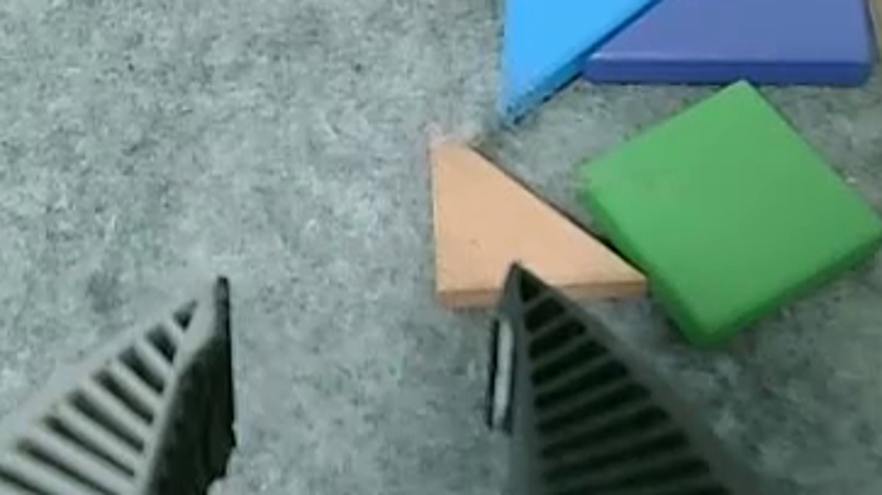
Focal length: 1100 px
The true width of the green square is 3.3 centimeters.
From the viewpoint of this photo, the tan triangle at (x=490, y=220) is 17.9 centimeters away.
